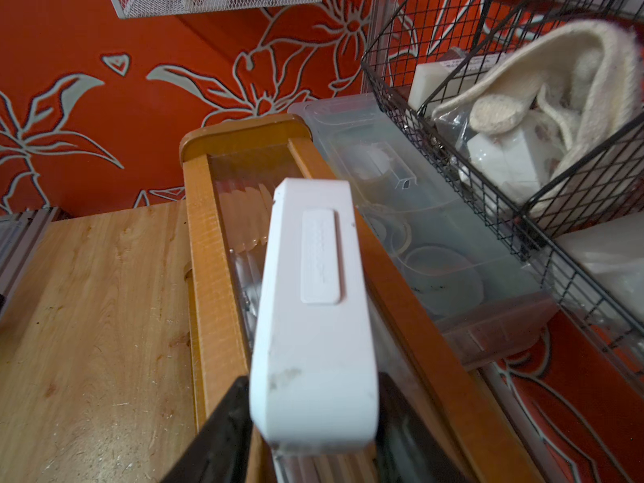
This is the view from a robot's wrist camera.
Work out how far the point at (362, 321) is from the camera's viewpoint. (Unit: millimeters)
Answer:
72 millimeters.
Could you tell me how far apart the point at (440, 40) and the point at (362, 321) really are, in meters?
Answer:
0.484 meters.
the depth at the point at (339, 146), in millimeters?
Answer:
384 millimeters.
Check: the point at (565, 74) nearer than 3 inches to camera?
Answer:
No.
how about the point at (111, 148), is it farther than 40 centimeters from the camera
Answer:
Yes.
